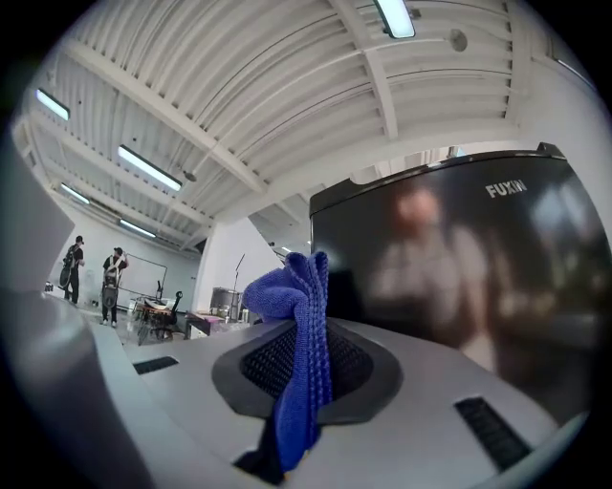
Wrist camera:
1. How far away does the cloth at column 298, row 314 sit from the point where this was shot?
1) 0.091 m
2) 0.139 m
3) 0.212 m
1
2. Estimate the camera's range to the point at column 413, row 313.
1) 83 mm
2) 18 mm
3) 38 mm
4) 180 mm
1
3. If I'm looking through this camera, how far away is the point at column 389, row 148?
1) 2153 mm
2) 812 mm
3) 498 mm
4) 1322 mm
4
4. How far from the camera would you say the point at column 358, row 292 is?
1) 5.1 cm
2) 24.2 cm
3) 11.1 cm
3
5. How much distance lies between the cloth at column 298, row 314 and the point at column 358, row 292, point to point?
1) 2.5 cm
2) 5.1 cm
2
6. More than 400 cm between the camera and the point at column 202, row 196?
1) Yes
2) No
2
